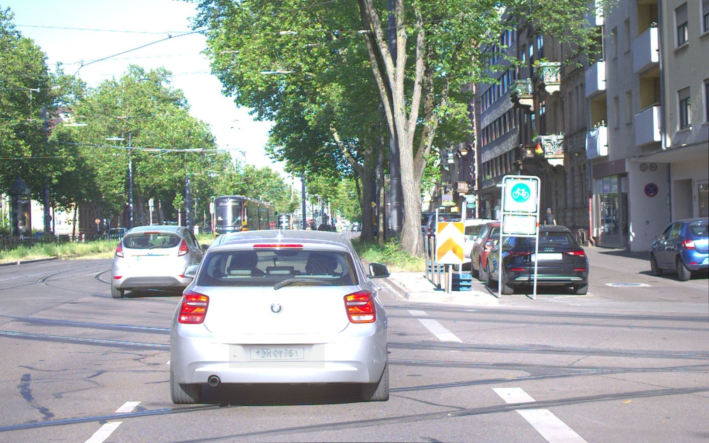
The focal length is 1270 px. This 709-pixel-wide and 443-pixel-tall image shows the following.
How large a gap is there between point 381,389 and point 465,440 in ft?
3.70

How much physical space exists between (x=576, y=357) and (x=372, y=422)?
187 inches

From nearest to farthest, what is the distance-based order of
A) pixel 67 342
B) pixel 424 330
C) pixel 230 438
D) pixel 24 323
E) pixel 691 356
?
pixel 230 438 → pixel 691 356 → pixel 67 342 → pixel 424 330 → pixel 24 323

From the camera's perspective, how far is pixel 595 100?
59.6m

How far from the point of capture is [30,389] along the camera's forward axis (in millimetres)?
11400

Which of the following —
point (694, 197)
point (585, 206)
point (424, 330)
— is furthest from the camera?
point (585, 206)

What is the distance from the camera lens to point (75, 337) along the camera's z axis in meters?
16.4

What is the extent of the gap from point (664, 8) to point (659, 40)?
374 centimetres

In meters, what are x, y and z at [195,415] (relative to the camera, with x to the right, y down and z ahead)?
(-1.22, 1.53, 9.86)

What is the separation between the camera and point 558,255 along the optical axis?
25.4 m

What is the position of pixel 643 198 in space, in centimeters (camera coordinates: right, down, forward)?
(1164, -76, 5052)

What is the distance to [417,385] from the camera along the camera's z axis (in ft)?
37.8

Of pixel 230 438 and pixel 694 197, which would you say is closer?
pixel 230 438

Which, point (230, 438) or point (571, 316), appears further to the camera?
point (571, 316)

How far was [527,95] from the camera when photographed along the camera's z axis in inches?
2954

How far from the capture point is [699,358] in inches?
533

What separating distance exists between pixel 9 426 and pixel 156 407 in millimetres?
1342

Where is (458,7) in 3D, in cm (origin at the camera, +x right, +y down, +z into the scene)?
(294, -572, 3484)

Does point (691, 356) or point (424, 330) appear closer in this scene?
point (691, 356)

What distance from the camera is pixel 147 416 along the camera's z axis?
385 inches

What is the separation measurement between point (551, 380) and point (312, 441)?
12.7 ft

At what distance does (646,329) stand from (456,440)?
8951 millimetres

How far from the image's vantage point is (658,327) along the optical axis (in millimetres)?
17476
